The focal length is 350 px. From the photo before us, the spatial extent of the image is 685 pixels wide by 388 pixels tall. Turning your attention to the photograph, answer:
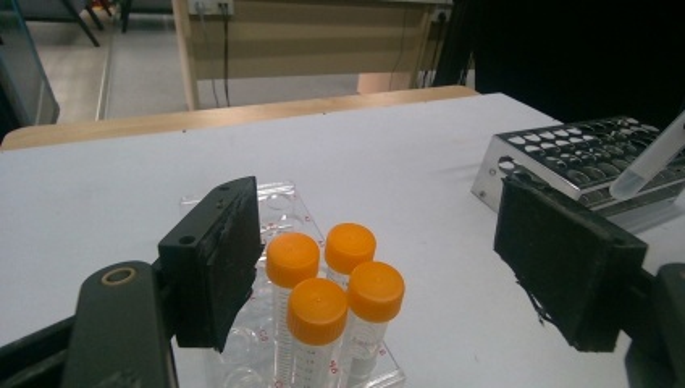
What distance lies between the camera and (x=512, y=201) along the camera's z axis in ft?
0.305

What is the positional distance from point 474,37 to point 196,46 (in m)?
1.169

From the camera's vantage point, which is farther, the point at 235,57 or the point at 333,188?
the point at 235,57

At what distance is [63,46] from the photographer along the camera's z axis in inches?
106.95

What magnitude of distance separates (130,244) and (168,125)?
260 mm

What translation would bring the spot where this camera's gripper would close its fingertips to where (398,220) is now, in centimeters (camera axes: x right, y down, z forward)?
(4.6, 2.4, 23.9)

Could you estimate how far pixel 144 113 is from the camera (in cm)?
194.2

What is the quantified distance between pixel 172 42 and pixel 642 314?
11.968 feet

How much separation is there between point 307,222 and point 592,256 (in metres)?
0.179

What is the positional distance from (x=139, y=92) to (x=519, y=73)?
2.109 m

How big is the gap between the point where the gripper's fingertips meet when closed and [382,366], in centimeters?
8.8

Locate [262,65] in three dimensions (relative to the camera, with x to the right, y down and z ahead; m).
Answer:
(-0.358, -0.579, 1.576)

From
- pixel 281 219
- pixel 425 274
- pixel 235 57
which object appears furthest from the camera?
pixel 235 57

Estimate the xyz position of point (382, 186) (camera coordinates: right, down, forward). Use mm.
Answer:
(45, -8, 396)

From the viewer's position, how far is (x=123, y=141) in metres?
0.411

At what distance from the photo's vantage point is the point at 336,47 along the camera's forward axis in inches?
65.09

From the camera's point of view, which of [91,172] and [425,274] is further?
[91,172]

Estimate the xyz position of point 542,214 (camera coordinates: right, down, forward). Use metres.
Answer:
(0.048, 0.005, 0.083)

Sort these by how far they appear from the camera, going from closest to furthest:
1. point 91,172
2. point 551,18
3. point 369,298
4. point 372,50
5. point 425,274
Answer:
point 369,298 < point 425,274 < point 91,172 < point 551,18 < point 372,50

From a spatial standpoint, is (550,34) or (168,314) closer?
(168,314)

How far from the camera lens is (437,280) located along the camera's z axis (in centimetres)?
29.3

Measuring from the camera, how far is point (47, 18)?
2555 mm

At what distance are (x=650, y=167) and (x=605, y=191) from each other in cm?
9.8

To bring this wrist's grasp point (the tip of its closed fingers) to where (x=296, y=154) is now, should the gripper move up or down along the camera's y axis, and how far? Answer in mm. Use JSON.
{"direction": "up", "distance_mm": 51}

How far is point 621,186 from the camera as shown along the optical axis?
250 mm

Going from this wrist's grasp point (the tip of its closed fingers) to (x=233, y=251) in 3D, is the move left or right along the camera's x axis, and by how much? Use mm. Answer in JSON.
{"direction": "left", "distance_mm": 35}

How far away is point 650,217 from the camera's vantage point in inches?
15.73
